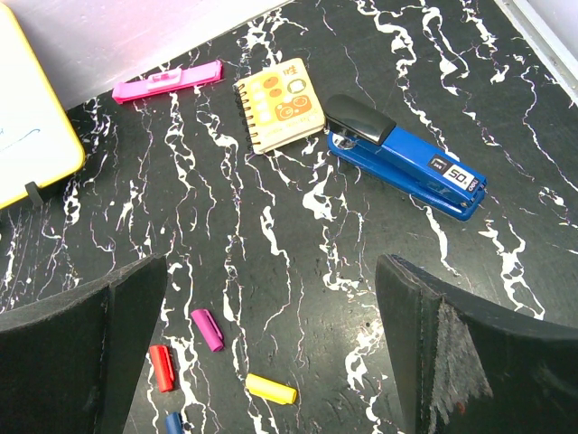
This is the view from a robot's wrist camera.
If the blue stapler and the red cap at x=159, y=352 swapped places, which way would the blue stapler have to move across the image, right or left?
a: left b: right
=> a: left
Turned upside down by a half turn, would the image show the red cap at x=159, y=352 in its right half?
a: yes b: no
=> a: yes
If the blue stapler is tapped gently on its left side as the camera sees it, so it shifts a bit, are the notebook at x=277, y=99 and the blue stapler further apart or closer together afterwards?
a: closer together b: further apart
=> b: further apart
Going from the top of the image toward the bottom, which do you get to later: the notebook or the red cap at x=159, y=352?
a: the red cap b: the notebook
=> a: the red cap
